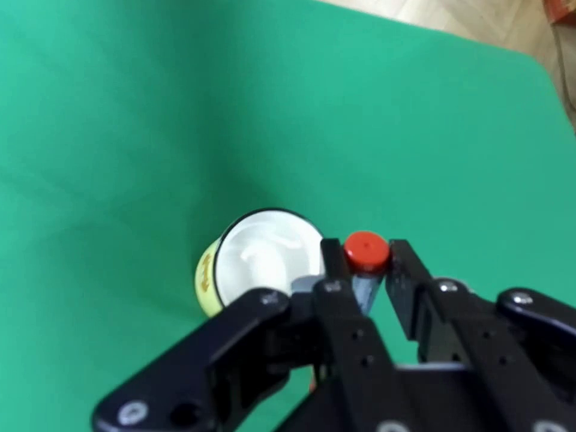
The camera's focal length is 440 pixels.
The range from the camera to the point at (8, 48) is 0.348 m.
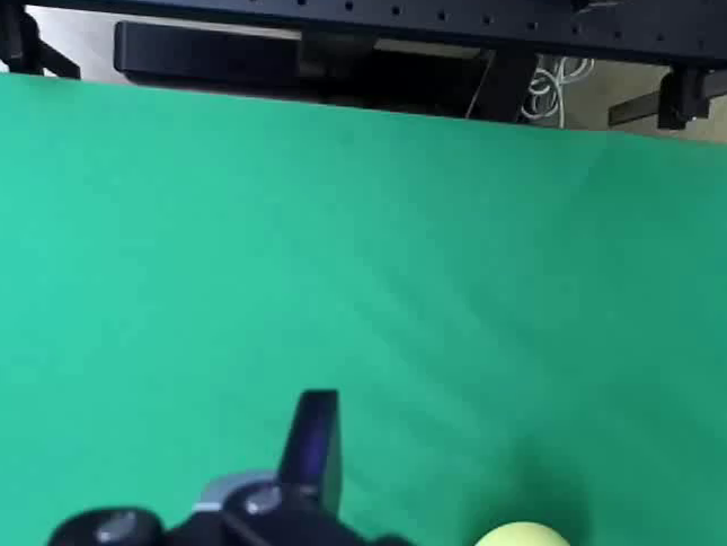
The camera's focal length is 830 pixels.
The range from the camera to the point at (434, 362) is 0.560 m.
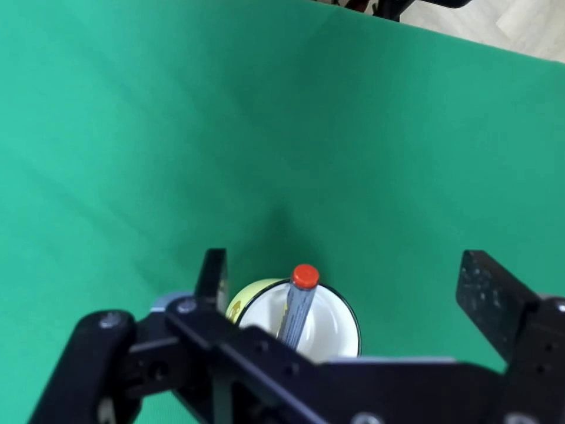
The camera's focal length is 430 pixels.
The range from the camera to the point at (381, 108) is 0.429 m.
